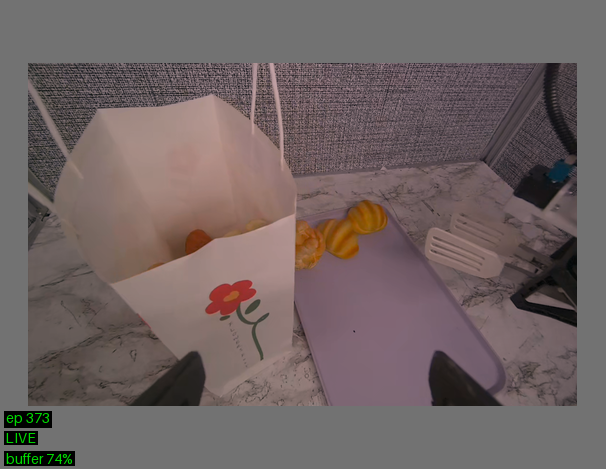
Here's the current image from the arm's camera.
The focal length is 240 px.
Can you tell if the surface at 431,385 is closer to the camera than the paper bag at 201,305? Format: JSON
{"estimate": true}
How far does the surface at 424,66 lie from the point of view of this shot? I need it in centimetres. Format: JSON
{"estimate_cm": 53}
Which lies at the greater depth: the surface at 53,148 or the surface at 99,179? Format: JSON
{"estimate": "surface at 53,148"}
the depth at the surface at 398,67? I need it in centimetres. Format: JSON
{"estimate_cm": 52}
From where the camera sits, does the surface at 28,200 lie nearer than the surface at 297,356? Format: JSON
{"estimate": false}
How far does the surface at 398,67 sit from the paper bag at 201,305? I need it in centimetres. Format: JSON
{"estimate_cm": 59}
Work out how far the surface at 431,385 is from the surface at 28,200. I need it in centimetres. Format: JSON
{"estimate_cm": 74}
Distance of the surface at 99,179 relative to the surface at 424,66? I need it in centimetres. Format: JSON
{"estimate_cm": 63}
